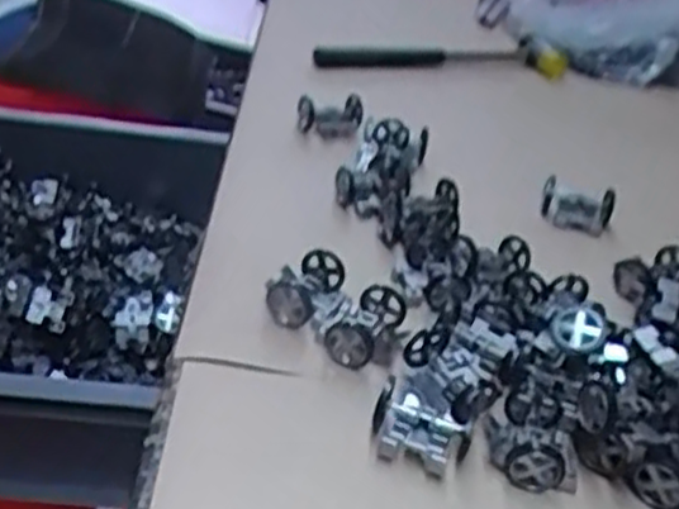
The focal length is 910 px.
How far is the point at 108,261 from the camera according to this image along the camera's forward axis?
0.797m

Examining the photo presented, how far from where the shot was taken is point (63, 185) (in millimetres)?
873

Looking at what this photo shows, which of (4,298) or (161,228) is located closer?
(4,298)

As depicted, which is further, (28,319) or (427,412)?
(28,319)

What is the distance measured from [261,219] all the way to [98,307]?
7.44 inches

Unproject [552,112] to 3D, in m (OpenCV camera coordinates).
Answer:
(0.202, -0.135, 0.877)

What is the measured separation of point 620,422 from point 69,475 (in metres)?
0.427

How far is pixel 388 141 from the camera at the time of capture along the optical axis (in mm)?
678

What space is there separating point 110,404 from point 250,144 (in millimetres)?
230

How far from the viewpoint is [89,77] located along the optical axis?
1.371 meters

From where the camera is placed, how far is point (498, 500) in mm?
433

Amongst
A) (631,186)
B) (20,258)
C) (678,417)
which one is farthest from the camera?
(631,186)

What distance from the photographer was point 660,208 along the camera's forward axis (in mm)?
881

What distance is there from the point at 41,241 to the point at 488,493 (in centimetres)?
52.6

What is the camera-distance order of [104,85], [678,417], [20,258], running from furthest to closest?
1. [104,85]
2. [20,258]
3. [678,417]

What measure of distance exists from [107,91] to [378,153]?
795mm

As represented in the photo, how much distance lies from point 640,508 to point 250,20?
87.91 inches

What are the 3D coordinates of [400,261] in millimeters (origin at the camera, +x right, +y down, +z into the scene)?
(39, 4, 581)

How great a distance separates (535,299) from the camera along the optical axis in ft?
1.718

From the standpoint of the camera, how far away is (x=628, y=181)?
34.79 inches

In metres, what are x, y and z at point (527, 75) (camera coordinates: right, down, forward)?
(0.180, -0.171, 0.882)

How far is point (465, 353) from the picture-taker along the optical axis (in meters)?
0.493

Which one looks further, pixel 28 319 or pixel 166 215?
pixel 166 215
